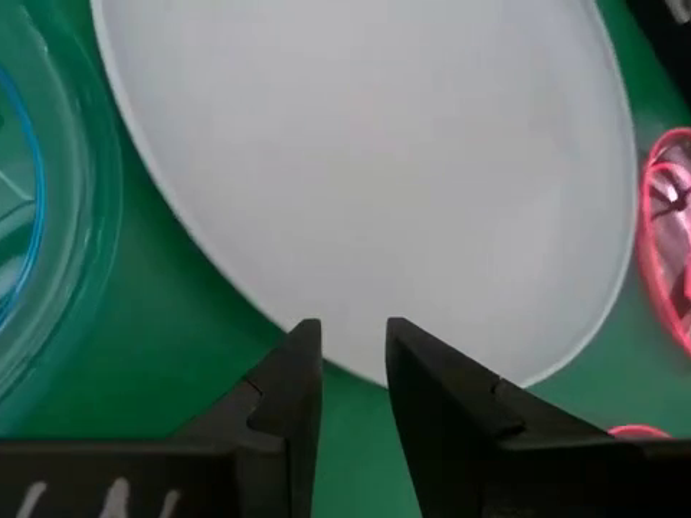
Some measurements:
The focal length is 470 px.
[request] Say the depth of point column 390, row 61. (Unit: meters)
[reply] 0.172 meters
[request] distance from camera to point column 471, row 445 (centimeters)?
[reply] 6.3 centimeters
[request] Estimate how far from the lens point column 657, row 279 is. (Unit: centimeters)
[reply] 25.4 centimeters
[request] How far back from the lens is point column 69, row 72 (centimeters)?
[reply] 11.1 centimeters
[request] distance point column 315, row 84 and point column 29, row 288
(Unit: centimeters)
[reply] 10.3 centimeters
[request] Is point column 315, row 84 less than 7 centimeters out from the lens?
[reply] no
